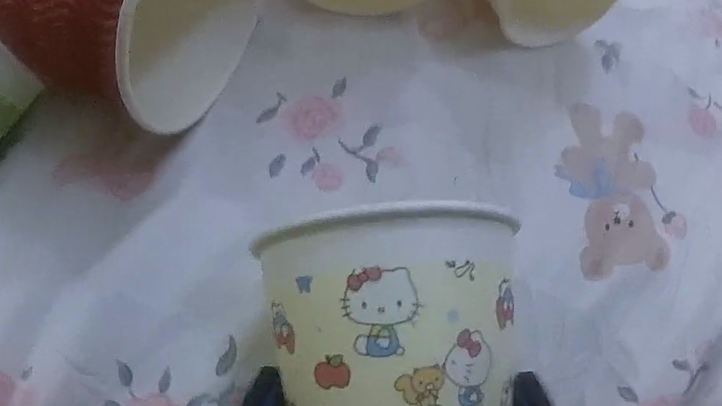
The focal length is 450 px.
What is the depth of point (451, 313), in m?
0.09
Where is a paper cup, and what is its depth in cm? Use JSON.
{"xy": [391, 311], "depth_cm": 8.8}
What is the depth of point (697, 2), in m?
0.21
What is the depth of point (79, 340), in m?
0.13
